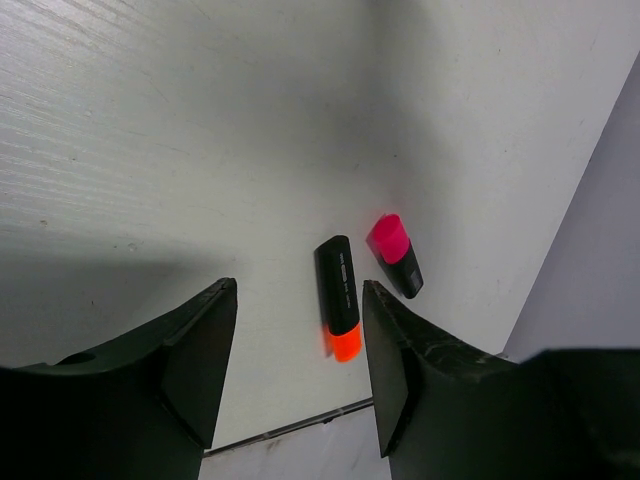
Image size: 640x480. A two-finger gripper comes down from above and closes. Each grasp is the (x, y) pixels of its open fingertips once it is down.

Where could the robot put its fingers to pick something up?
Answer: [[376, 293], [416, 230]]

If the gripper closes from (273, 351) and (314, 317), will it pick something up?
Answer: No

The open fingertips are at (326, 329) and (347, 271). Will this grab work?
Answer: No

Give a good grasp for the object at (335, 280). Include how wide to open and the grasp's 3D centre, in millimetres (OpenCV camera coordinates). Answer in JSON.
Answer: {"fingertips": [[314, 319], [357, 283]], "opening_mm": 46, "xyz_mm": [18, 41, 284]}

